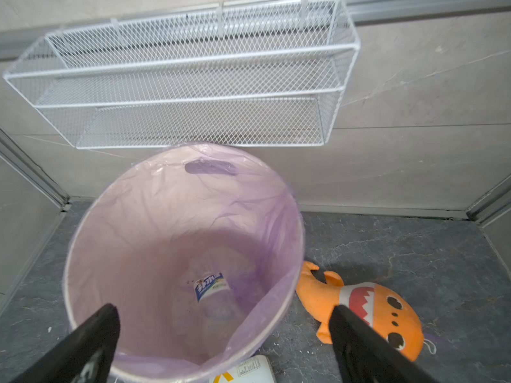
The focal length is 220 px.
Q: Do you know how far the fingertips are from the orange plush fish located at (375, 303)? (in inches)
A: 14.9 inches.
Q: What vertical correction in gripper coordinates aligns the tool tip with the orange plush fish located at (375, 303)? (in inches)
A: Down 8.9 inches.
